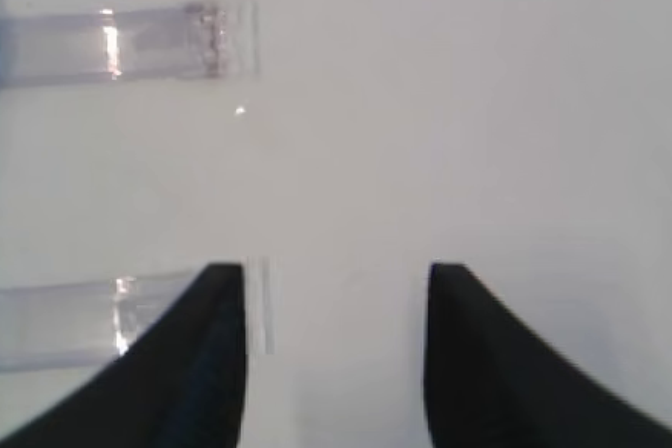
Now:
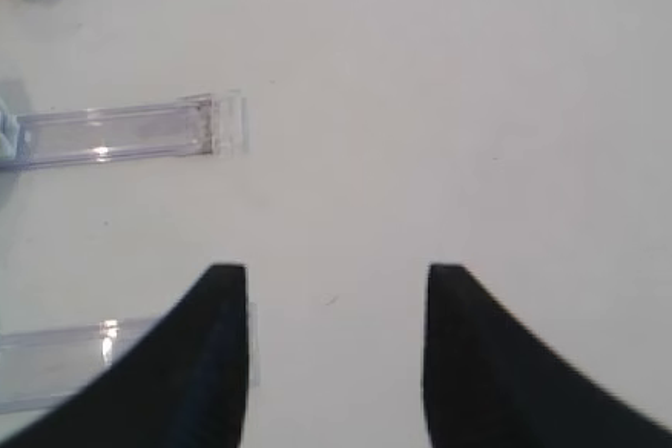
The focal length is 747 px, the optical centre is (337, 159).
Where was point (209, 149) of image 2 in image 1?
[215, 72]
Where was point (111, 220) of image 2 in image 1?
[106, 156]
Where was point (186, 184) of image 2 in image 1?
[188, 116]
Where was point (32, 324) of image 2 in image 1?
[29, 277]
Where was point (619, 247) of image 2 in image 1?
[664, 217]
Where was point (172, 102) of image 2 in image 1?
[169, 4]
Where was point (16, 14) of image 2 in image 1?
out of view
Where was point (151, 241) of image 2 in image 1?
[151, 185]
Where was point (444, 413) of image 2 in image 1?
on the gripper
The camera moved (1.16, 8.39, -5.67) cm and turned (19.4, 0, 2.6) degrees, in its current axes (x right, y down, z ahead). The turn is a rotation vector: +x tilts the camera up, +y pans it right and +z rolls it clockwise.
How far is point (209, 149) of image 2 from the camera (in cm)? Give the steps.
Match in image 1: (215, 72)
Lens distortion: small
With the camera's turn undone = (215, 72) rotated by (-19.4, 0, -2.6) degrees = (215, 334)
Shift in y = 334 - 149 = 185 px
Pixels from centre = 334 - 159 = 175 px
Depth = (focal length * move down - pixels from centre * move ahead) / shift = (747 * 8.39 - 175 * (-5.67)) / 185 = (6267.33 - (-992.25)) / 185 = 7259.58 / 185 = 39.2 cm
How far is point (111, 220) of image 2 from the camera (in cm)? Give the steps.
Match in image 1: (106, 156)
Lens distortion: small
With the camera's turn undone = (106, 156) rotated by (-19.4, 0, -2.6) degrees = (98, 430)
Shift in y = 430 - 220 = 210 px
Pixels from centre = 430 - 159 = 271 px
Depth = (focal length * move down - pixels from centre * move ahead) / shift = (747 * 8.39 - 271 * (-5.67)) / 210 = (6267.33 - (-1536.57)) / 210 = 7803.9 / 210 = 37.2 cm
